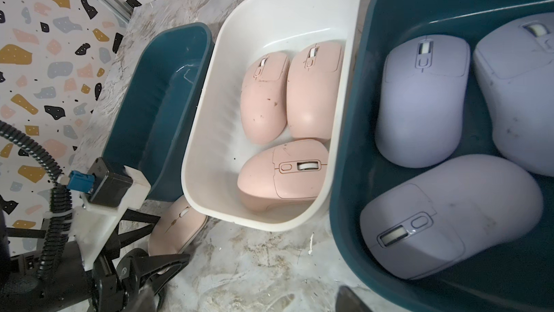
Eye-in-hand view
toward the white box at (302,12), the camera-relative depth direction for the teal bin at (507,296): farther
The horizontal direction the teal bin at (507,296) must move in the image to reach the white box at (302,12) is left.
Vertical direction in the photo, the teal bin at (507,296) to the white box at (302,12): up.
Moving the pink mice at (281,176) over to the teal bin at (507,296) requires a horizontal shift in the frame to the right.
